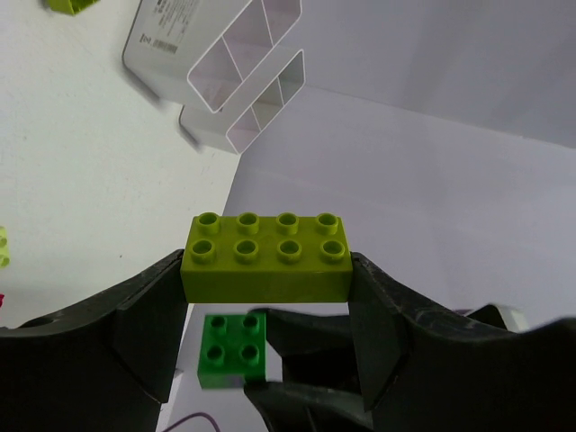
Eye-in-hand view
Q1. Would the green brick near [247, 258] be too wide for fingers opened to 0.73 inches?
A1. yes

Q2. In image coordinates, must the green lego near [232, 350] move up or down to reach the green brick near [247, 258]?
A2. up

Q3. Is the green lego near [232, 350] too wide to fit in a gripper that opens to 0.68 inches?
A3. yes

